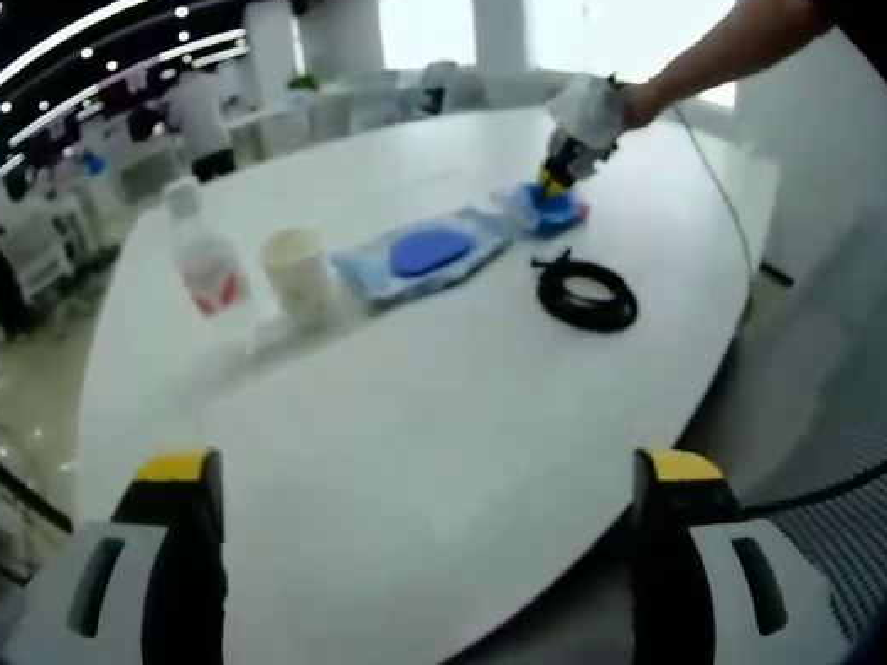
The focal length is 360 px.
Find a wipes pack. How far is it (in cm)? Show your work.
Location: (425, 252)
Opposite edges: (345, 282), (512, 231)
Apparent span = √((512 - 345)² + (282 - 231)²) = 175 px
Actual span ≈ 21.5 cm
Depth = focal length × actual span / apparent span = 360 × 21.5 / 175 = 44.2 cm
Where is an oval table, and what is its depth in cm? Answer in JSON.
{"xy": [425, 416], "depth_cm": 26.2}
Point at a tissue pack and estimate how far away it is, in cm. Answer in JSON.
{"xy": [550, 213], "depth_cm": 45.7}
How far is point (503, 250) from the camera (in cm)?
43.8
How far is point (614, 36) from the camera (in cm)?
175.5
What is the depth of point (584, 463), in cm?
21.4
